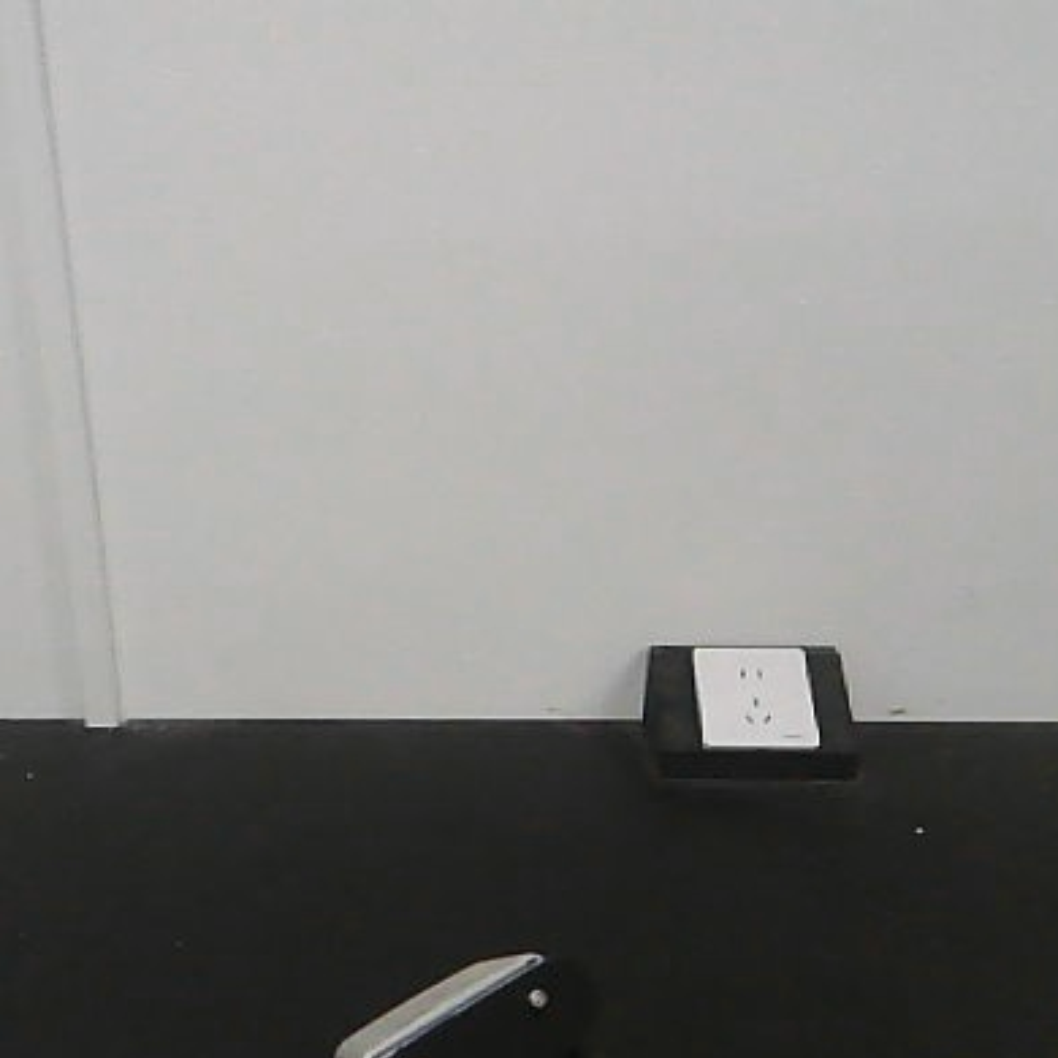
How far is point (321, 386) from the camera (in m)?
0.968
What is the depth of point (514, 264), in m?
0.928
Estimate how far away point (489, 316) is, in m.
0.939
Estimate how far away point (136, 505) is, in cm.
100.3
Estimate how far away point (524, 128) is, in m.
0.892
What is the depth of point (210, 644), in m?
1.050
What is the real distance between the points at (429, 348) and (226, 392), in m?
0.151
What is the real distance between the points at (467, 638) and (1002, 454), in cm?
42.2
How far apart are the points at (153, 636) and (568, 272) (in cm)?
42.1
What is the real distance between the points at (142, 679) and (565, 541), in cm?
35.5
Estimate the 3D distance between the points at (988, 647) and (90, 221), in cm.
74.9
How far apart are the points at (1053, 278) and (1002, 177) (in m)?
0.082
